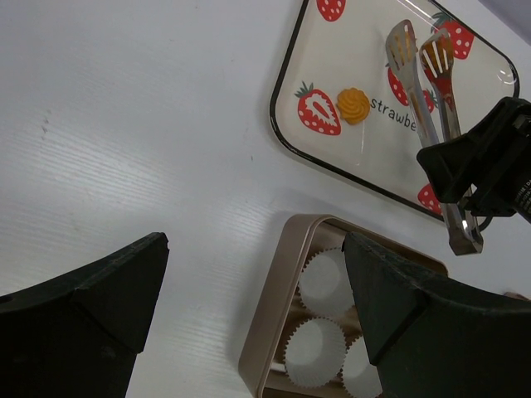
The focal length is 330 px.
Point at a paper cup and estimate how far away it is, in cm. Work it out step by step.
Location: (316, 348)
Edges: (284, 353), (345, 353)
Apparent span = 345 - 284 = 61 px
Actual span ~ 6.2 cm
Distance from the camera = focal length * actual span / apparent span = 330 * 6.2 / 61 = 33.5 cm
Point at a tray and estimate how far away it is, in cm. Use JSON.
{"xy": [334, 55], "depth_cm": 36.8}
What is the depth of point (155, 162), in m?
0.296
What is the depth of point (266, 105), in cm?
33.8
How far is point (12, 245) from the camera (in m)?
0.254
